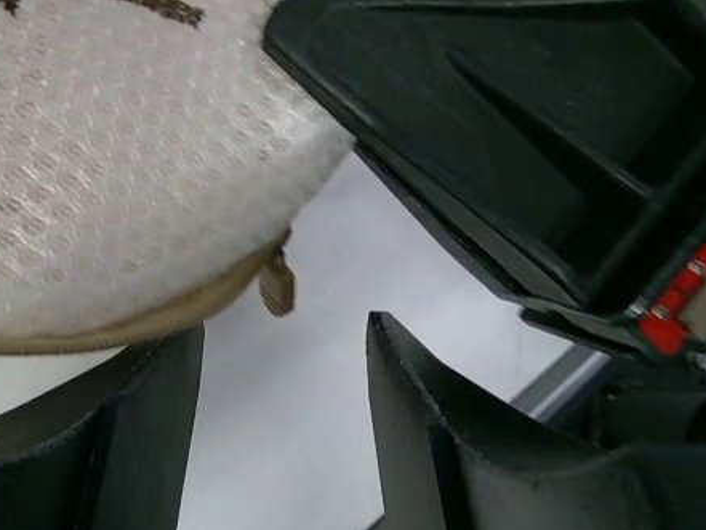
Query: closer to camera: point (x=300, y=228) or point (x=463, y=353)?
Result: point (x=300, y=228)
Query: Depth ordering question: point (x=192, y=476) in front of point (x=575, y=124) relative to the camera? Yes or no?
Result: No.
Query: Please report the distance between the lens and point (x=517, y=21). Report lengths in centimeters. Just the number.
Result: 12.8
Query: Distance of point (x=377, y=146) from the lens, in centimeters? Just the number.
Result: 12.7
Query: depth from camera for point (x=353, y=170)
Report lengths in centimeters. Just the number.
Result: 31.8
